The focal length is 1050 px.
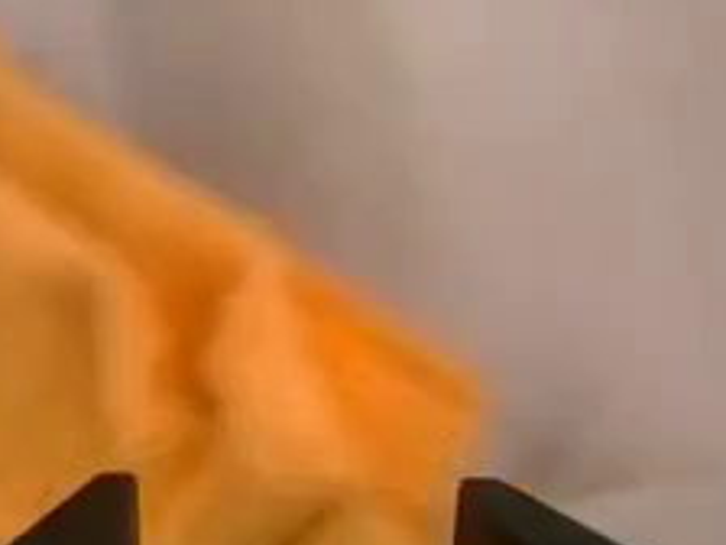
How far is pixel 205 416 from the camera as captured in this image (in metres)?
0.144

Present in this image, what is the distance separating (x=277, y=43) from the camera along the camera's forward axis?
7.08 inches

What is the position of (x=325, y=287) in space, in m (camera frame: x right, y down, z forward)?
(-0.006, 0.002, 0.154)

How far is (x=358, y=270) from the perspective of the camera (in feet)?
0.549

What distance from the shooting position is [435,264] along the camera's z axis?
6.60 inches

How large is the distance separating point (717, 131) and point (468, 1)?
4.5 cm

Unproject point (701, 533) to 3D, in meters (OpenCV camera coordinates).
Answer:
(0.047, 0.037, 0.155)

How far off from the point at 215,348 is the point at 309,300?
0.015 metres

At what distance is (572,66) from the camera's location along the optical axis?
17.8 cm

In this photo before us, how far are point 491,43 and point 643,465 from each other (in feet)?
0.234

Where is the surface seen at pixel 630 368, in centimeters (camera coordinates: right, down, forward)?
(3.9, 1.4, 16.2)

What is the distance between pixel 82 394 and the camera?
144 millimetres

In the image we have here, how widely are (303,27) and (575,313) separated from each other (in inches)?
2.56

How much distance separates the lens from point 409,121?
0.175m

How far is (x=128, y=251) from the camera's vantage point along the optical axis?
153mm

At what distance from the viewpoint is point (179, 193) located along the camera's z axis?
0.157m

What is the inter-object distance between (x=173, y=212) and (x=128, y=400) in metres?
0.030

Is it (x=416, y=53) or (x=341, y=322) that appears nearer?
(x=341, y=322)

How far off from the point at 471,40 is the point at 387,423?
0.226ft
